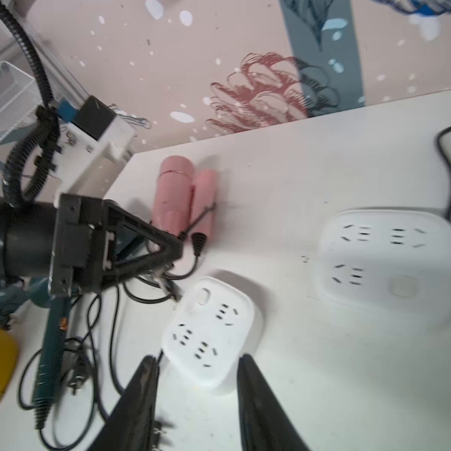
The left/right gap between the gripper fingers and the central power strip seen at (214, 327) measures 0.018 m right.
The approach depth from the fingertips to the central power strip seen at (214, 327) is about 0.131 m.
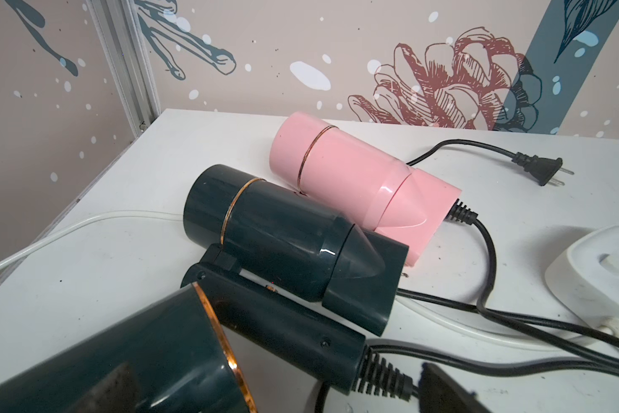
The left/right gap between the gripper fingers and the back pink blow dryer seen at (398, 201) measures 0.100 m right.
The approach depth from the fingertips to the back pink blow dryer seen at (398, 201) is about 0.147 m.
